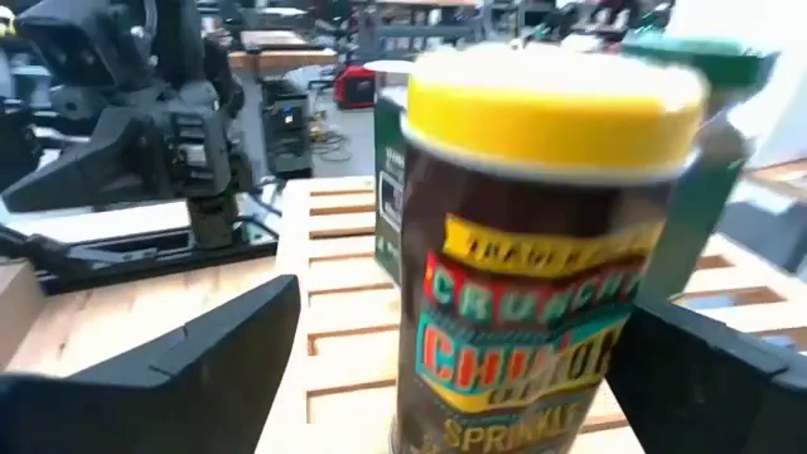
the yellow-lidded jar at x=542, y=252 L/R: right
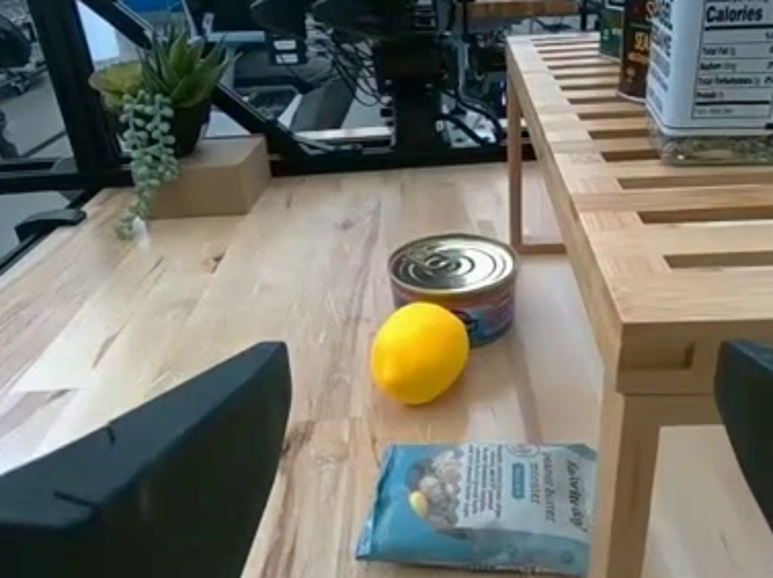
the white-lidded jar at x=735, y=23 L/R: right
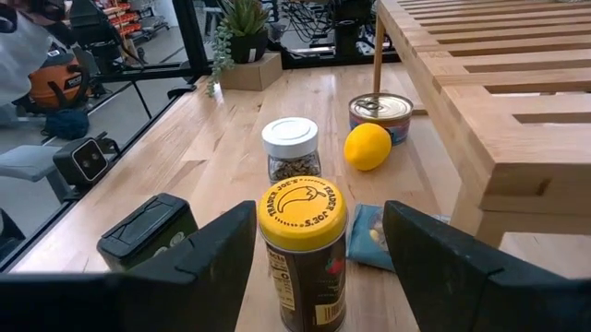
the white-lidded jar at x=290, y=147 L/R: left
